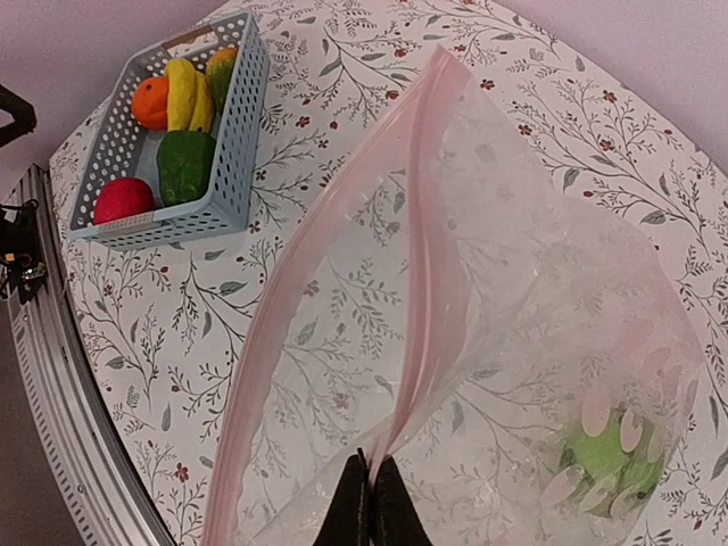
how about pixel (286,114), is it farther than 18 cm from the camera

yes

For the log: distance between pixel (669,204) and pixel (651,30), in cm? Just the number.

19.2

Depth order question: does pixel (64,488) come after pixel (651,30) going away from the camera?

yes

